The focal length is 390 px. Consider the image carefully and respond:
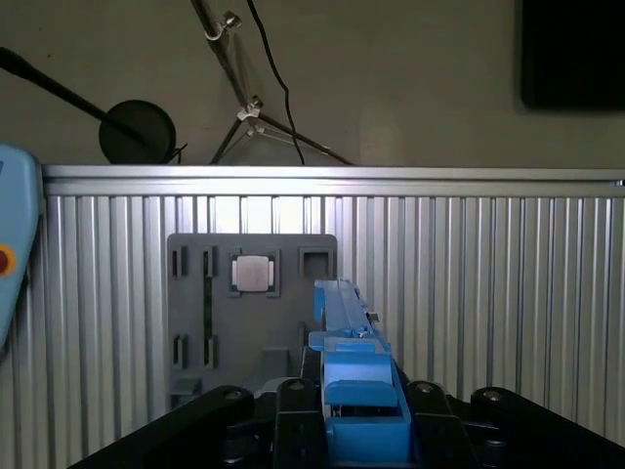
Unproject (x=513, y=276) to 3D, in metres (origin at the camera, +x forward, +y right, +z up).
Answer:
(0.504, 0.264, -0.047)

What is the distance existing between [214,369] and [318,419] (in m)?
0.41

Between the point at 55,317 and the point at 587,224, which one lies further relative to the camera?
the point at 587,224

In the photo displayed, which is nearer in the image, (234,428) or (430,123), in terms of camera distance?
(234,428)

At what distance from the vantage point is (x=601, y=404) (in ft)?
1.69

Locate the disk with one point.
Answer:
(346, 332)

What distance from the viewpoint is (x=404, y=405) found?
0.348ft

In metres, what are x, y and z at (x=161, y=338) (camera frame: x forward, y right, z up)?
(0.470, -0.183, -0.120)

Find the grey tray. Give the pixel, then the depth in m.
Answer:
(196, 322), 0.466 m

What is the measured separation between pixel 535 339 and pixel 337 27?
1170mm

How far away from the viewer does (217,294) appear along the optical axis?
0.47 meters

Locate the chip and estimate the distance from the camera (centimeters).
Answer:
(254, 273), 46.0 centimeters

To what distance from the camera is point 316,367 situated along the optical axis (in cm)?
13.2

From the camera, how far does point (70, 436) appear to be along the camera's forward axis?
1.521ft

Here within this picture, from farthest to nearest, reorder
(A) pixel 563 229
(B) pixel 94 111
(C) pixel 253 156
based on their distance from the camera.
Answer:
(C) pixel 253 156 > (B) pixel 94 111 > (A) pixel 563 229

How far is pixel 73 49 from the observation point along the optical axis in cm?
124.1

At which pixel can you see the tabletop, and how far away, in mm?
(489,293), 505 mm

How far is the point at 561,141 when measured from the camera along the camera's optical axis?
52.59 inches

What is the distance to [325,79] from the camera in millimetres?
1286

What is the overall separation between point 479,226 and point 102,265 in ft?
1.57

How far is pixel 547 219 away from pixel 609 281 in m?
0.12
